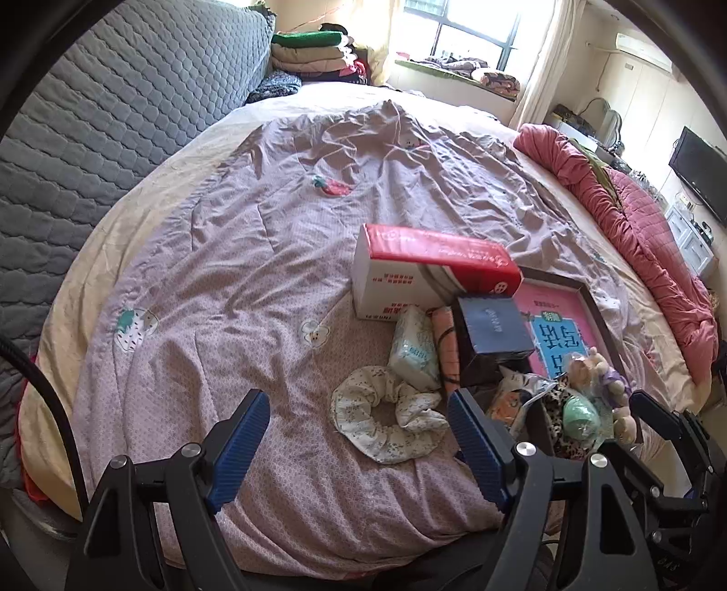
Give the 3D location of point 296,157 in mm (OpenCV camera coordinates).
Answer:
(-133, -333, 498)

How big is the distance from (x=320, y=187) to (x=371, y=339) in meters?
0.296

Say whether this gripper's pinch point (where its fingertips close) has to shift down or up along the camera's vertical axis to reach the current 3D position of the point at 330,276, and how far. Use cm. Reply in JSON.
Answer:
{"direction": "up", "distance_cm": 8.5}

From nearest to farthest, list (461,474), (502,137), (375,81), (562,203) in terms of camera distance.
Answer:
(461,474), (562,203), (502,137), (375,81)

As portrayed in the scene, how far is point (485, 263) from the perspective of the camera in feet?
0.885

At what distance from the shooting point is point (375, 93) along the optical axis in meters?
1.093

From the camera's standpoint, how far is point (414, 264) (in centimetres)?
25.2

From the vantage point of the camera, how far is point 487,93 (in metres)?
1.963

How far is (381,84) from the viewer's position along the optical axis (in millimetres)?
1786

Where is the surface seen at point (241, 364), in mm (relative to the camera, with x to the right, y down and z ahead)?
(-111, 43, 240)

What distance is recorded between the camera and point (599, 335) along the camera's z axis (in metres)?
0.340

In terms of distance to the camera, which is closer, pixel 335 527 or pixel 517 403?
pixel 335 527

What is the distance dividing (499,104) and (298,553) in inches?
135.70

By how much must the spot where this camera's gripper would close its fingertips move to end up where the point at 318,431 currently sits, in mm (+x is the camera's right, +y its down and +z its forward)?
(-35, 61, 89)

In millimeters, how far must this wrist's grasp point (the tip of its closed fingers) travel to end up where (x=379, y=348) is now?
156

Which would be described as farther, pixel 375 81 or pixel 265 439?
pixel 375 81

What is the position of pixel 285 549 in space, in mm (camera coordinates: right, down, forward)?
(-61, 187, 162)

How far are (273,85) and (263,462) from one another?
4.809ft

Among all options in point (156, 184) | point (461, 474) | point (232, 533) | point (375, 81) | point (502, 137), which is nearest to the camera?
point (232, 533)

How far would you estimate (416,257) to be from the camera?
255 mm

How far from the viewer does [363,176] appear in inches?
19.37

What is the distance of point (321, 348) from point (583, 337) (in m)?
0.398

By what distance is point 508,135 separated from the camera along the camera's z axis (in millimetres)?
1116

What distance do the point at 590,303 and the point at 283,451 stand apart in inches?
19.90

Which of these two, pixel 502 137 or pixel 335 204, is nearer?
pixel 335 204

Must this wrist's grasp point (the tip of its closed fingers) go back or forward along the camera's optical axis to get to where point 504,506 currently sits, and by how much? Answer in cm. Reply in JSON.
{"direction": "back", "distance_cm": 7.4}

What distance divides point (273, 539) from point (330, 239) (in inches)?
13.81
